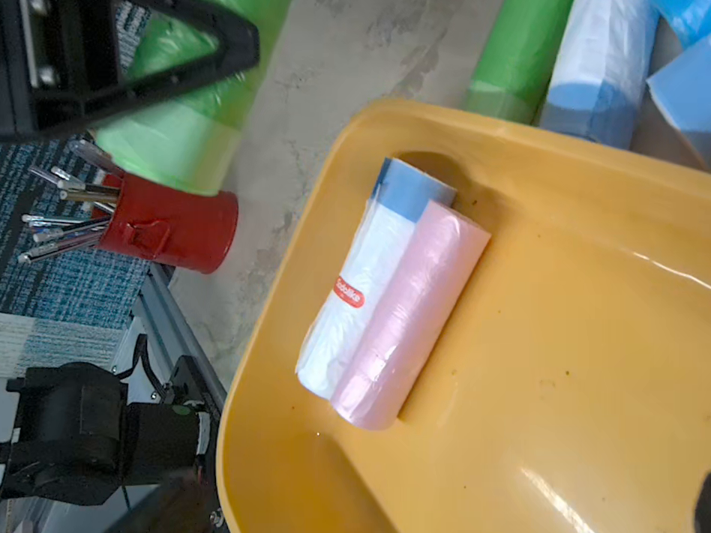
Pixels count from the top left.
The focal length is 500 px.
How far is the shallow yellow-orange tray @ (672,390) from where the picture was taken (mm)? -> 202 millimetres
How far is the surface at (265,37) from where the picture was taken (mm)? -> 206 millimetres
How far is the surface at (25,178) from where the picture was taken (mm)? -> 681 millimetres
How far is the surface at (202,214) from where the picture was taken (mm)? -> 579 millimetres
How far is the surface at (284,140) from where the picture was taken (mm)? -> 555 millimetres
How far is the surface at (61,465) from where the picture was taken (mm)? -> 426 millimetres
